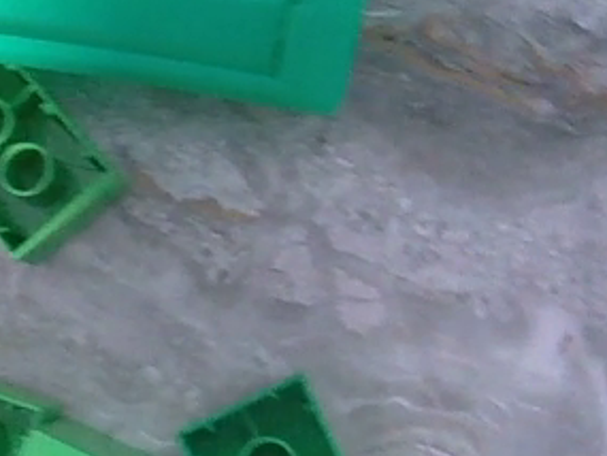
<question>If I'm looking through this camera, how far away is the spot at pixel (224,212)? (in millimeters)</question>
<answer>214 mm</answer>
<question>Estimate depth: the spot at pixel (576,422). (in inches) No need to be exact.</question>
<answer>8 in</answer>
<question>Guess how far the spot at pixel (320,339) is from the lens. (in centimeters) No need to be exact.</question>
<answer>21 cm</answer>
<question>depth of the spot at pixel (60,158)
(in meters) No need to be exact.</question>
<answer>0.20 m</answer>
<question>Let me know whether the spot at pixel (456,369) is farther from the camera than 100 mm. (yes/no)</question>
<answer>yes</answer>
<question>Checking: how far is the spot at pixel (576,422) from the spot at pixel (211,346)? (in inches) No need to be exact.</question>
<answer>4 in</answer>
